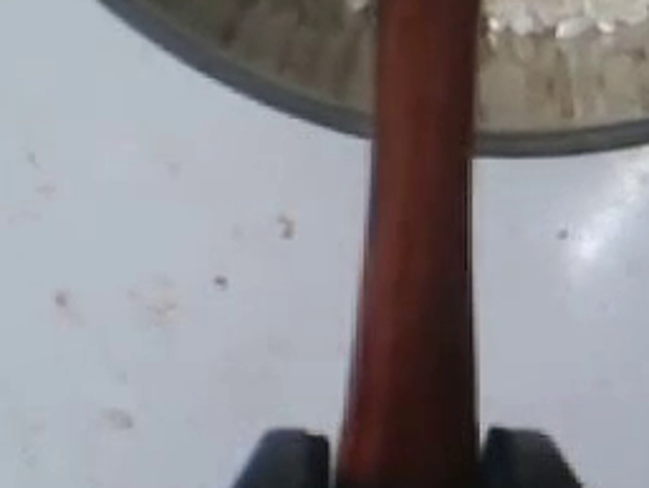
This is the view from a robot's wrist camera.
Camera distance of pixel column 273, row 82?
14.3 cm
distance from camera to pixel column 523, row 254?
21.0 cm
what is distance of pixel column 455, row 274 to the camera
10.2 cm
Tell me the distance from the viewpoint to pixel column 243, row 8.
15.4 cm
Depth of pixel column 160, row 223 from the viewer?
21.9 cm
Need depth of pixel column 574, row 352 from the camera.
21.5 cm
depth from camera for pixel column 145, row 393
23.3 cm
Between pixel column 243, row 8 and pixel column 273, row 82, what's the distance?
1.6 cm
